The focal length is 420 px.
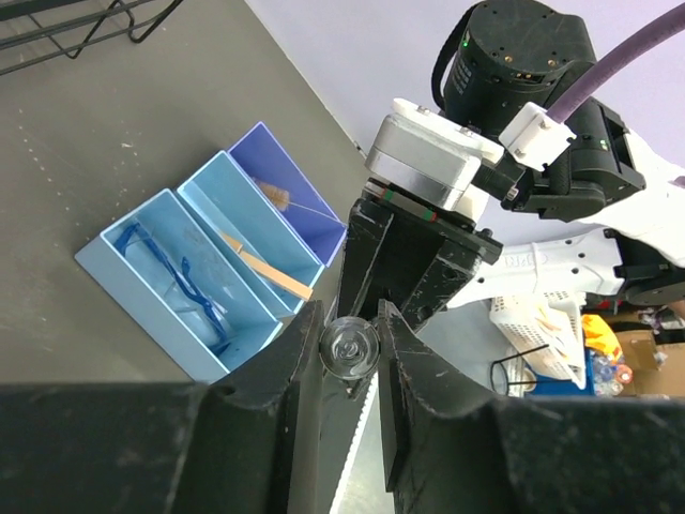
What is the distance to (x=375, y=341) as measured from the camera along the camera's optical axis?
103 millimetres

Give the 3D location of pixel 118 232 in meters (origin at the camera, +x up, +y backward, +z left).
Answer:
(0.023, -0.383, 0.212)

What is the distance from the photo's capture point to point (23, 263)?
332 millimetres

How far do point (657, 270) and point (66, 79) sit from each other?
24.19 inches

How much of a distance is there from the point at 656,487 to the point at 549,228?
2.571 feet

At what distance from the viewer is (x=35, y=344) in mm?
325

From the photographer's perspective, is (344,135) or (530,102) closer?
(530,102)

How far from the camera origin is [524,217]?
73.9cm

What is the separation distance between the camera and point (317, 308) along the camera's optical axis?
0.13 m

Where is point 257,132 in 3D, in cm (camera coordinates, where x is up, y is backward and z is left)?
(14.2, -47.2, 10.3)

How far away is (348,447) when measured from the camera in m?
0.54

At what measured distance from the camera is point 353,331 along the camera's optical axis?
0.11 meters

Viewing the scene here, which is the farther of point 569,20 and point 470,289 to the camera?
point 470,289

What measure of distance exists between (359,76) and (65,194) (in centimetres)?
49.8

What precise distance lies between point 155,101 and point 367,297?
0.36 meters

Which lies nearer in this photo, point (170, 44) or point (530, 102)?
point (530, 102)

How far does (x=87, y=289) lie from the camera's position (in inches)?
14.23

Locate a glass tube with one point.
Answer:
(351, 349)
